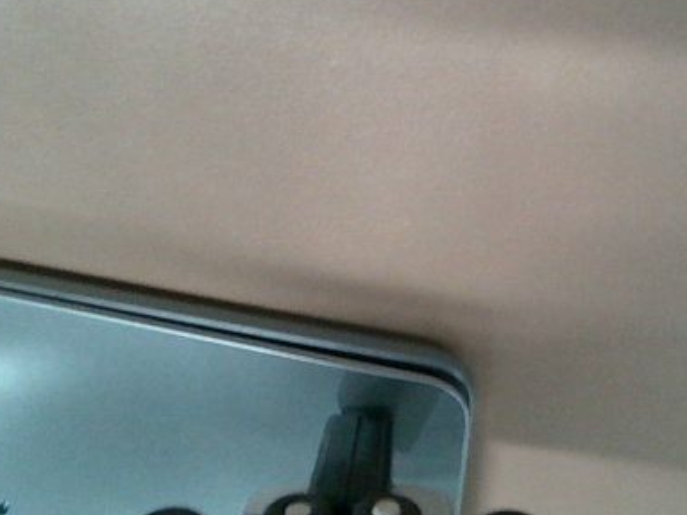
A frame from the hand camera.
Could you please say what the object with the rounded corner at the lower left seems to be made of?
It seems to be made of smooth, shiny metal or plastic.

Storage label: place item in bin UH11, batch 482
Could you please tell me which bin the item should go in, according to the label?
The item should go in bin UH11.

distance camera the spot at pixel x=441, y=160
Reply in plain English.
The estimated depth of the spot at pixel x=441, y=160 from the camera is 13.5 cm.

Along the viewing direction, how far away is the spot at pixel x=439, y=376? Reply in plain English.
The depth of the spot at pixel x=439, y=376 is 15.7 cm.

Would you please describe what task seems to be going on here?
The gripper seems to be positioned over a shiny, flat object with a rounded corner, but the exact task isn't clear.

Guess how far the spot at pixel x=102, y=401 is from the lens. Reply in plain English.
The spot at pixel x=102, y=401 lies at roughly 19.7 cm from the camera.

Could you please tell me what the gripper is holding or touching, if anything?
Nothing that can be clearly seen

